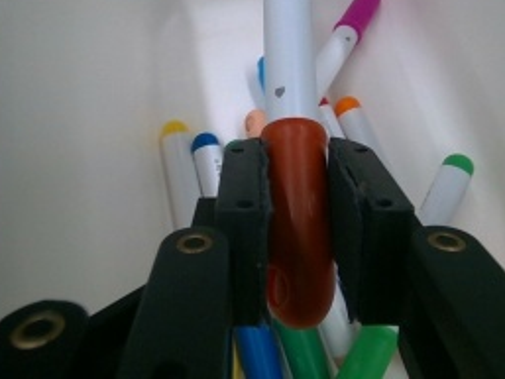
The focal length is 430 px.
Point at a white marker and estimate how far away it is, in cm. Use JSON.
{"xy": [175, 138], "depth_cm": 22.2}
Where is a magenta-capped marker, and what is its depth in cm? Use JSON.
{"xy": [364, 6], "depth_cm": 25.7}
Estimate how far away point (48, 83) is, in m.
0.119
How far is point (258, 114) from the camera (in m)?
0.225
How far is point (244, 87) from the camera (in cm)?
25.3
